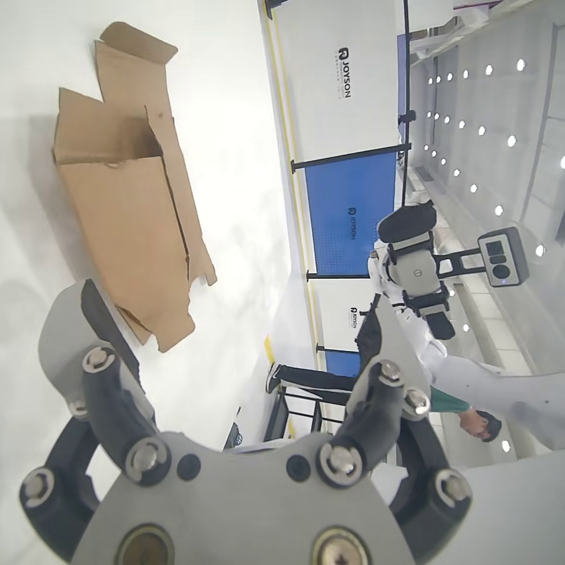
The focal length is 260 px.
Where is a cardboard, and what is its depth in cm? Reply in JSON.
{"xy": [120, 161], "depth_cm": 16.4}
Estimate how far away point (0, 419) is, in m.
0.127
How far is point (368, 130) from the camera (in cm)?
236.1
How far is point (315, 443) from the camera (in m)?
0.061
